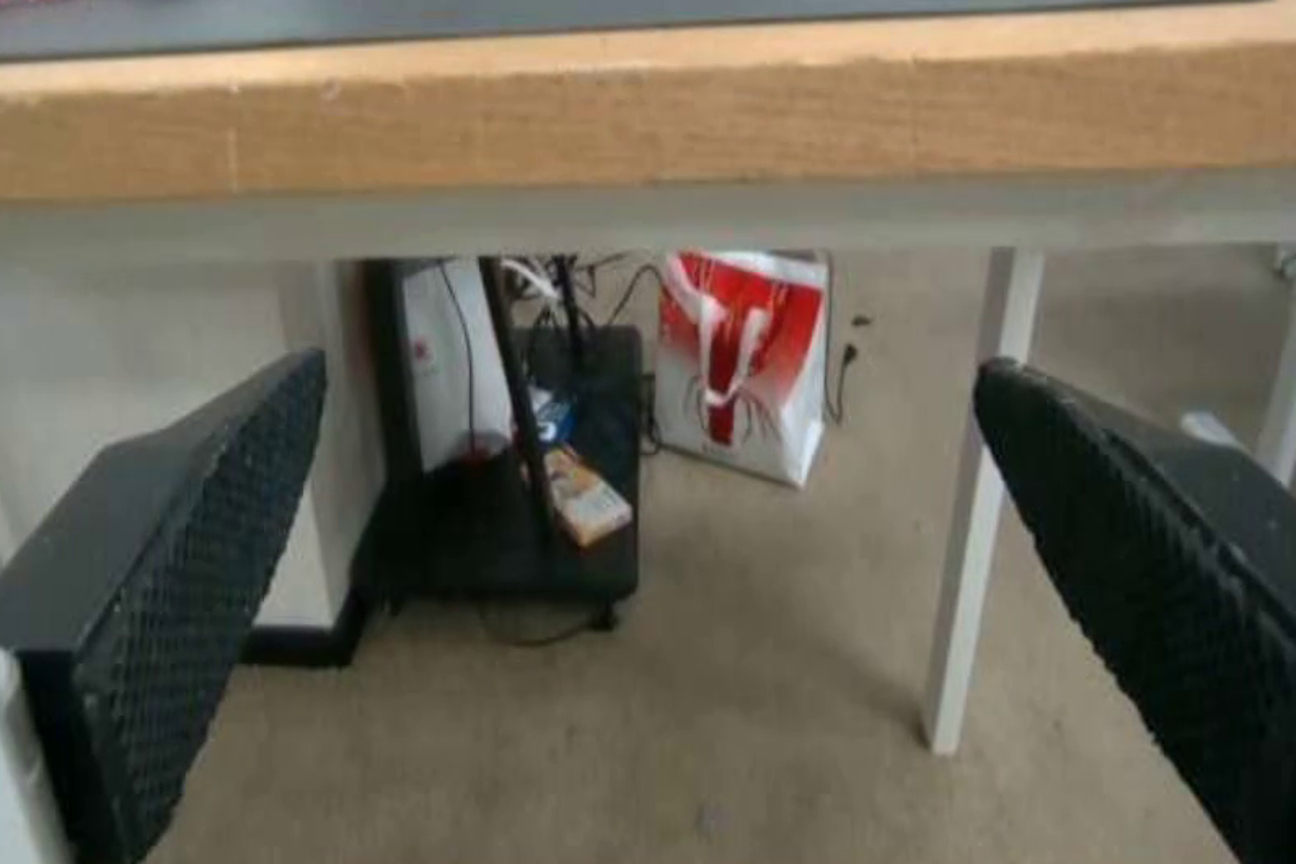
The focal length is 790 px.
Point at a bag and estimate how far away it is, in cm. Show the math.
Pixel: (742, 315)
Edges: (657, 361), (823, 372)
Size in the image = √((823 - 657)² + (372 - 361)²) = 166 px
True size ≈ 28.6 cm
Distance = focal length · true size / size in the image = 790 · 28.6 / 166 = 136.1 cm
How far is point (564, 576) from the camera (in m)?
1.111
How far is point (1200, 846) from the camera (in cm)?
83.7
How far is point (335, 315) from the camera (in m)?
1.100
